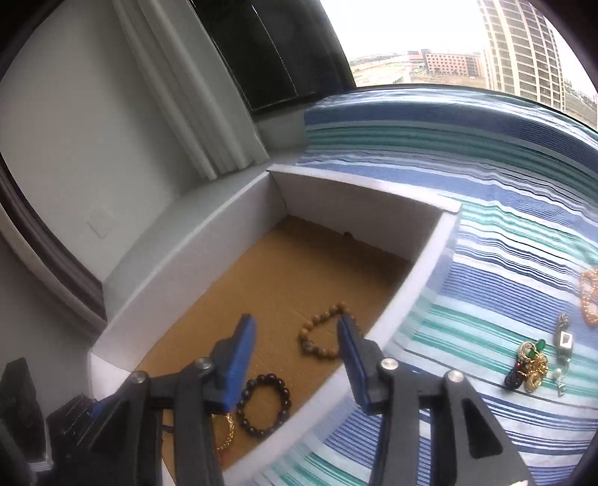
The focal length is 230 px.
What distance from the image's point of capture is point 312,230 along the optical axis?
38.4 cm

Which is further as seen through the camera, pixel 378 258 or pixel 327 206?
pixel 327 206

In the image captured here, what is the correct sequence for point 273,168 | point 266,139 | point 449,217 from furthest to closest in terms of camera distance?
1. point 266,139
2. point 273,168
3. point 449,217

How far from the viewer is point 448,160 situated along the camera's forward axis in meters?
0.375

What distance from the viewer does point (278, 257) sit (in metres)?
0.371

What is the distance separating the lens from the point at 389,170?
41.9 cm

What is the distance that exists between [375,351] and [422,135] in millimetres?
513

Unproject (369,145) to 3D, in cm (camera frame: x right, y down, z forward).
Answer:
(18.3, -28.2, 50.4)

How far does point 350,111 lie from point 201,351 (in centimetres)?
60.6

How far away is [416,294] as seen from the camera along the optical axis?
146 millimetres

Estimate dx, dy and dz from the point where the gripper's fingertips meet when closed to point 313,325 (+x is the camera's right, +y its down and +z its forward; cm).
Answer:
(1.9, 4.6, 13.9)

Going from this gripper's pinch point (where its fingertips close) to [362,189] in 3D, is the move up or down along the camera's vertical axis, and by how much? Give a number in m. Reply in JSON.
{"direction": "up", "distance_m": 0.116}

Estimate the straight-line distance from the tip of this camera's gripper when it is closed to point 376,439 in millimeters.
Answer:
160

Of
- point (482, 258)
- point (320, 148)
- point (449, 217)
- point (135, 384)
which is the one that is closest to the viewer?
point (135, 384)

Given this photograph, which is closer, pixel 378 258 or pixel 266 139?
pixel 378 258

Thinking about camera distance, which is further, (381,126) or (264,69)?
(264,69)

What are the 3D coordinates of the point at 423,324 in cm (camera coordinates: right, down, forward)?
(14.0, 7.4, 21.8)

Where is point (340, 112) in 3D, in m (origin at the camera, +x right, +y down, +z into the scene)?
(0.113, -0.375, 0.497)

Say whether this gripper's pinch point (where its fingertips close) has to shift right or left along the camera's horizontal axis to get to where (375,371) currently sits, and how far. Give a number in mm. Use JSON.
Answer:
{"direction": "right", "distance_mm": 28}

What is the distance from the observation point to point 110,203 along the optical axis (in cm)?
64.3

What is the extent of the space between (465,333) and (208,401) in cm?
24.9

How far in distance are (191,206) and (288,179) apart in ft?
1.613

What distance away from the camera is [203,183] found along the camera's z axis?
817 mm

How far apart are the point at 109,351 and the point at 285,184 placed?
1.455 ft

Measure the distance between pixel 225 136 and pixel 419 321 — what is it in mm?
721

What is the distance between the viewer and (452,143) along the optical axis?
1.199ft

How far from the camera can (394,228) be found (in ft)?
0.843
